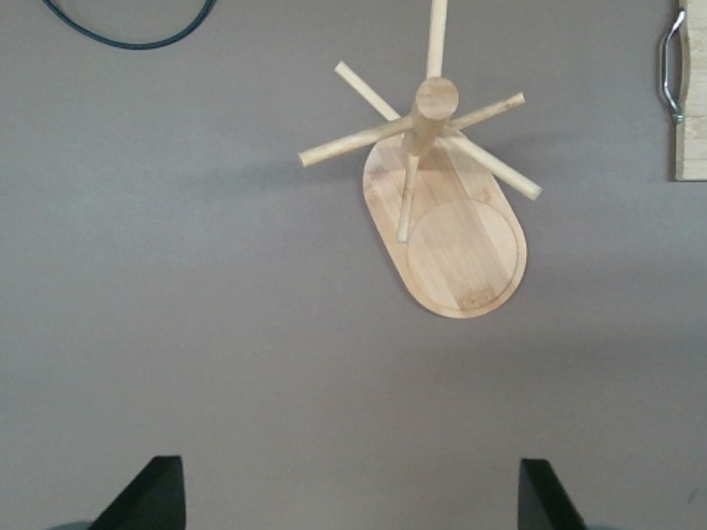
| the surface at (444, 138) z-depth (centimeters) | 38.2 |
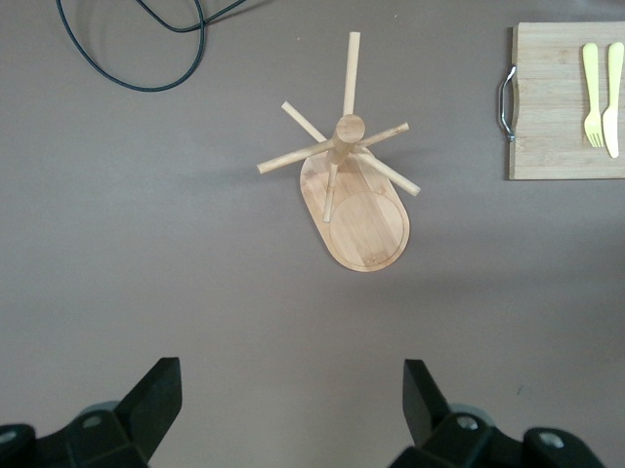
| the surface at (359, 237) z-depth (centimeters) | 60.5 |
